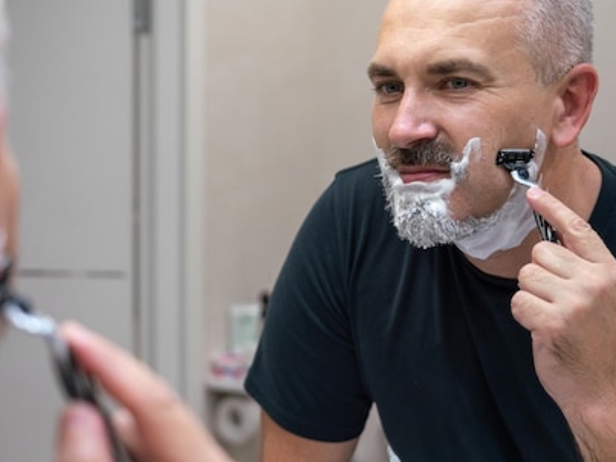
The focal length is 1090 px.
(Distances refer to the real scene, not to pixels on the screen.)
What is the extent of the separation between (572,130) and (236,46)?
37.8 inches

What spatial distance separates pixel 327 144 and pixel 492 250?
110cm

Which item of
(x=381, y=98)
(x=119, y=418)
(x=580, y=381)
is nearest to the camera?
(x=119, y=418)

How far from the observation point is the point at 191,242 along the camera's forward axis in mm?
2053

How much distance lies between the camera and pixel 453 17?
1195 millimetres

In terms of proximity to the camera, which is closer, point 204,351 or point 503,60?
point 503,60

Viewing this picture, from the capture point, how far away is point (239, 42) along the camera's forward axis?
6.84 feet

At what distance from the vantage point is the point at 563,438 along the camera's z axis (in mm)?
1183

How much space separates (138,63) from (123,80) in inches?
1.8

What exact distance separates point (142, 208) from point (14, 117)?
1.11 feet

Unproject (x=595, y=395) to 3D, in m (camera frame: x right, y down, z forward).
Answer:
(0.27, 0.16, 1.06)

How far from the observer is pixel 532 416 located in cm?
121

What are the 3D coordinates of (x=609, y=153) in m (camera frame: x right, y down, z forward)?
(0.56, -0.15, 2.07)

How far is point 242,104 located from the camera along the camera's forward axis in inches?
83.1

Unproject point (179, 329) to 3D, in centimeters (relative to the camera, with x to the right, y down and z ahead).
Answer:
(-25, 19, 208)

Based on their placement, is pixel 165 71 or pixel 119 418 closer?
pixel 119 418

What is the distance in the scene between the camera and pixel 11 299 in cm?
59

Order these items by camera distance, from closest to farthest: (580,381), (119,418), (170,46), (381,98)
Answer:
1. (119,418)
2. (580,381)
3. (381,98)
4. (170,46)

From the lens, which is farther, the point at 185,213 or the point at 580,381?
the point at 185,213

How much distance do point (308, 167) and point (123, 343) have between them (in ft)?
1.77

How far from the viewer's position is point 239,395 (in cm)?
209

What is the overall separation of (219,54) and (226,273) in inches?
16.8

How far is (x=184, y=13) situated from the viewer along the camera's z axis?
6.51 feet
